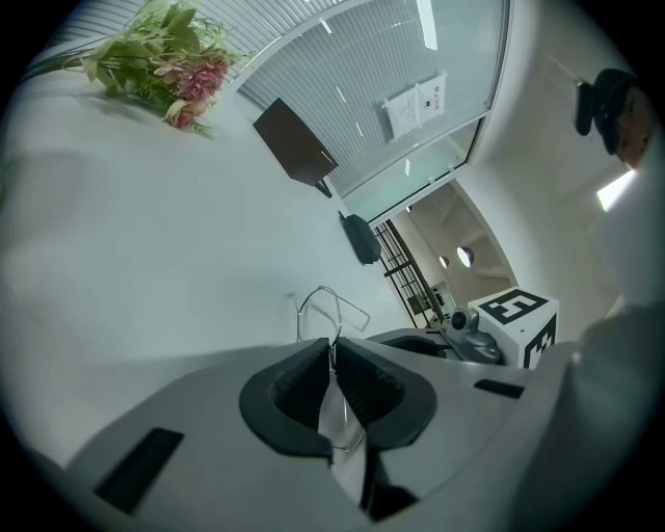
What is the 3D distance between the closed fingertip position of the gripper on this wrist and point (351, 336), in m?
0.101

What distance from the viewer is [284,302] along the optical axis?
135 mm

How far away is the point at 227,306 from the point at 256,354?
3.8 centimetres

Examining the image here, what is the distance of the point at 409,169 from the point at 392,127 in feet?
2.568

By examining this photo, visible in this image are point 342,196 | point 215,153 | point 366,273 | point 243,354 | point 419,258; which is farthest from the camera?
point 419,258

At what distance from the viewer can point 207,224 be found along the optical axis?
0.105m

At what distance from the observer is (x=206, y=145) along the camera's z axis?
135 mm

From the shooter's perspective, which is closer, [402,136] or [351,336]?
[351,336]

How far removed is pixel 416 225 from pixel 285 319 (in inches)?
219.07

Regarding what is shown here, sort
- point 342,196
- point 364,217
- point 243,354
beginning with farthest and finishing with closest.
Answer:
1. point 364,217
2. point 342,196
3. point 243,354

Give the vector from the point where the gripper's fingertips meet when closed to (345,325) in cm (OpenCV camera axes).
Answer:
(1.2, 2.9, 8.8)

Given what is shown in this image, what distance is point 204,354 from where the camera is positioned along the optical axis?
0.211ft

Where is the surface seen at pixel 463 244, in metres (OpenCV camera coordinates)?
(3.476, -0.495, 3.348)

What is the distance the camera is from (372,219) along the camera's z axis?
2.171 metres

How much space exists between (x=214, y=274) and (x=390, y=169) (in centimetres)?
144.8

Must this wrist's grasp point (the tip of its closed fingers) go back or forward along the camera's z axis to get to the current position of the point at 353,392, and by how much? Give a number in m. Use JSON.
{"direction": "back", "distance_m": 0.028}

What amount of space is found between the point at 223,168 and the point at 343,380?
0.790 feet

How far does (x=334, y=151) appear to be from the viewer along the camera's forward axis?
0.829m

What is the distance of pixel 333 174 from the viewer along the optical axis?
100.7cm

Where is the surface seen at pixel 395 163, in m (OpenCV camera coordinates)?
(0.533, -0.822, 1.106)

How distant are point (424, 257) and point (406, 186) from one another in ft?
11.872

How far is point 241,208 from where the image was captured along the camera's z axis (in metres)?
0.147

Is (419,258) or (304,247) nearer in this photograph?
(304,247)

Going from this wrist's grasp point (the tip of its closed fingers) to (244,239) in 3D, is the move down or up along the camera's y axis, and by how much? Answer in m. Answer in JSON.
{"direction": "up", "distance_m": 0.076}

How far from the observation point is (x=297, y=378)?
6.7 cm

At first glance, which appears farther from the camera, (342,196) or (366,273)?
(342,196)

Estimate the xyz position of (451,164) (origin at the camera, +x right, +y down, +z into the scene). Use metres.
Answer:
(1.598, -1.309, 1.559)
